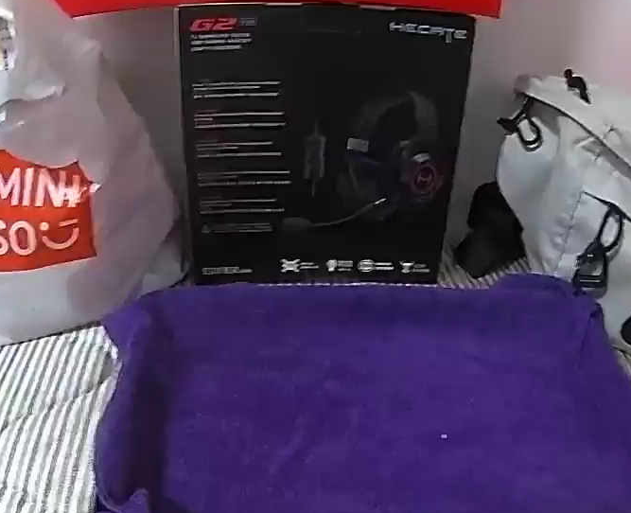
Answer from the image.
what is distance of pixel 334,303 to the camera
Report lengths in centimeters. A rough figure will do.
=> 42 centimeters
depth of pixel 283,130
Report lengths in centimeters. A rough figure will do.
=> 43 centimeters
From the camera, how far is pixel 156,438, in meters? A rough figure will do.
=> 0.32 meters
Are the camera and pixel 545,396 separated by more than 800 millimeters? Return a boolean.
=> false
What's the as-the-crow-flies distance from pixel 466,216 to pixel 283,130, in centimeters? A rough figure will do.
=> 24 centimeters
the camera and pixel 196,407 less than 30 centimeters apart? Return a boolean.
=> false
